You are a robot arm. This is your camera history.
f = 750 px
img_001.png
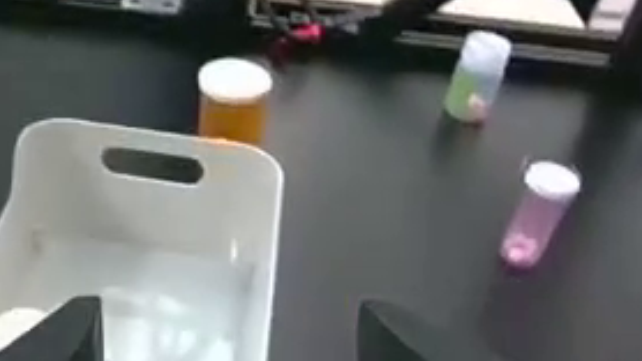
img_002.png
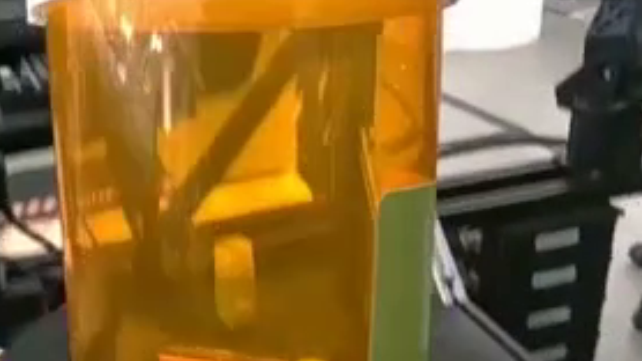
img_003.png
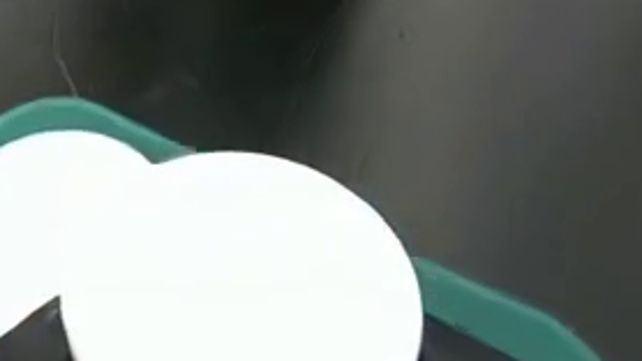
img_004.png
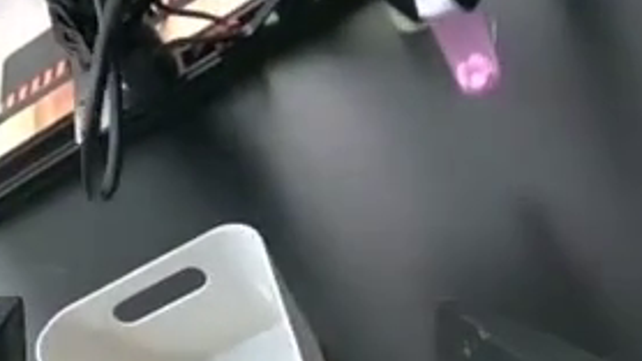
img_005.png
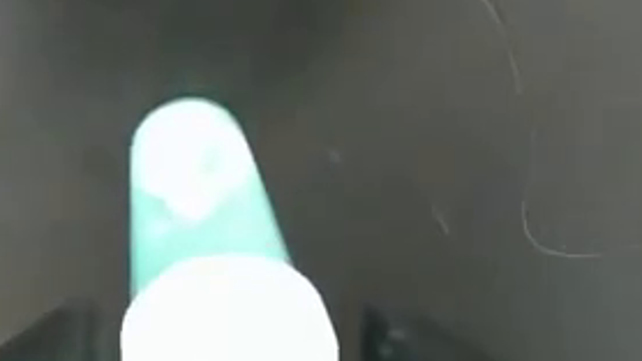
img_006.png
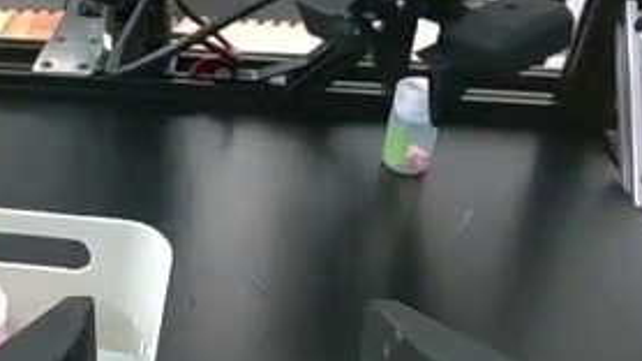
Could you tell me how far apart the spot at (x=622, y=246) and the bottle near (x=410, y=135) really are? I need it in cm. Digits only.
14.9

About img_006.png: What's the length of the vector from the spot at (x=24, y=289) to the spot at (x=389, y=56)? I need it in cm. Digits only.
29.7

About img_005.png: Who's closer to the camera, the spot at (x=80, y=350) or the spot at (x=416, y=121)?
spot at (x=80, y=350)

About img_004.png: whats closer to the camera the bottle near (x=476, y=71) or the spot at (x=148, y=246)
bottle near (x=476, y=71)

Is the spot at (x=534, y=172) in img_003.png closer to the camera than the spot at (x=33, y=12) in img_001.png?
Yes.

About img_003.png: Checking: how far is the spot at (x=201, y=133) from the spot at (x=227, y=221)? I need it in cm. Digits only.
13.4

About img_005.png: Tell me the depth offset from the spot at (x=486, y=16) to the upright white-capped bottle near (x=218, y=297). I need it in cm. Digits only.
-5.2

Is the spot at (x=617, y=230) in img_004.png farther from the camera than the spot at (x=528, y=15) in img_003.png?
Yes.

